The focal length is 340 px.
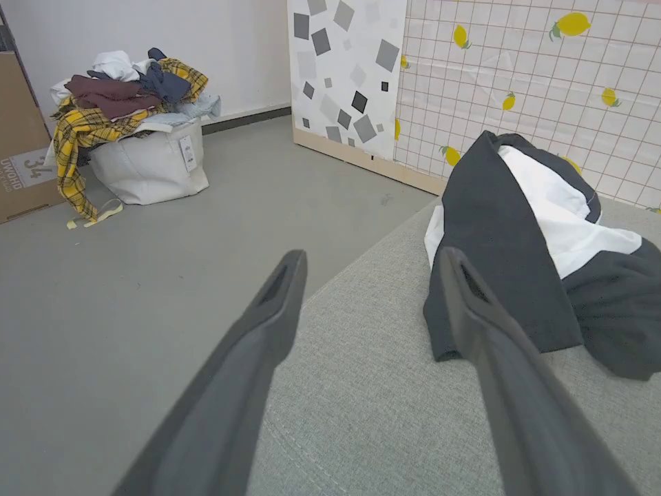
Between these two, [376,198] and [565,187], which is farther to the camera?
[376,198]

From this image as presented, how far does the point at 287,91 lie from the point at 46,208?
4.189 ft

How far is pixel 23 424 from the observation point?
0.649 metres

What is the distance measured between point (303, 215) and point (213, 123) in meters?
0.958

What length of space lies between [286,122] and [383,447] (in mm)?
1984

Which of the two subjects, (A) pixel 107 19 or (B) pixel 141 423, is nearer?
(B) pixel 141 423

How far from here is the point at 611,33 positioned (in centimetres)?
69.5

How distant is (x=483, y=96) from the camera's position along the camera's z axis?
3.148 ft

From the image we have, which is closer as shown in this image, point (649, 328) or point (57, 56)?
point (649, 328)

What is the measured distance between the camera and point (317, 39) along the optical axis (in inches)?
49.60

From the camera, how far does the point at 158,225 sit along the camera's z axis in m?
1.151

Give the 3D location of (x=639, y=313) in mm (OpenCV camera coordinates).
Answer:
(218, 47, 219)

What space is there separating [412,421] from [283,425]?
0.088 meters

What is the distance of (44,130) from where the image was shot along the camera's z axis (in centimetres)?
110.1

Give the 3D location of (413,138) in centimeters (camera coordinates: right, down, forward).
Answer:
(29.6, -39.4, 118.5)

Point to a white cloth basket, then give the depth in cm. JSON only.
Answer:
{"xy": [147, 168], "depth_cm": 113.3}

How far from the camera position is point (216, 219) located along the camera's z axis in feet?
3.846

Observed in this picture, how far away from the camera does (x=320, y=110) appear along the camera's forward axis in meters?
1.421
